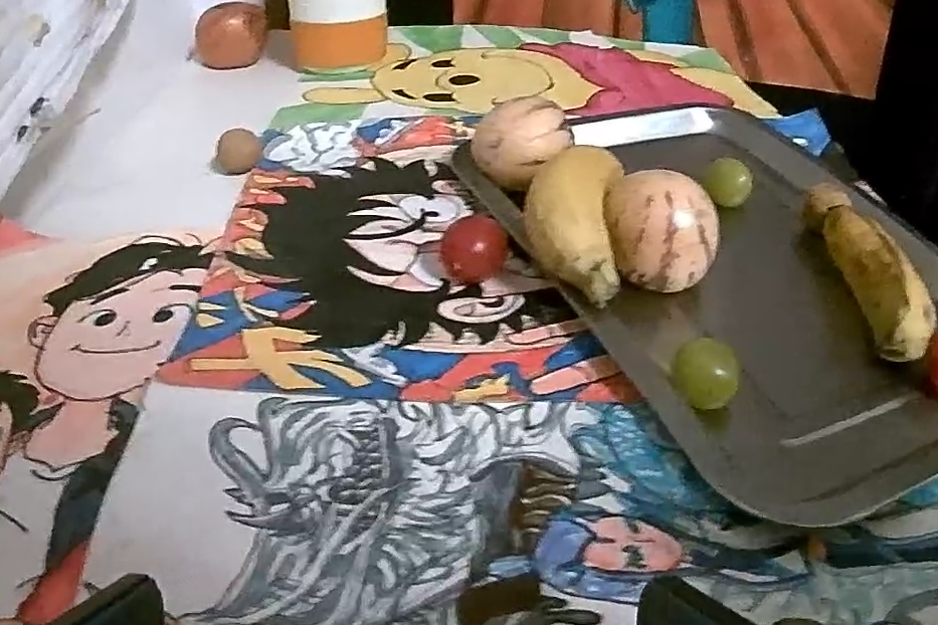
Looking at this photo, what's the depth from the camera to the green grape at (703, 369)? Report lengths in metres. About 0.242 m from the camera.
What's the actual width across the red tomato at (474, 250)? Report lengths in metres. I'd say 0.030 m.
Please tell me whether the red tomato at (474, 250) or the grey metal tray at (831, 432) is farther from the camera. It would be the red tomato.
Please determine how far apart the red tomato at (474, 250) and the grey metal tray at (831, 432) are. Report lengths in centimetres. Looks like 16.0 cm.
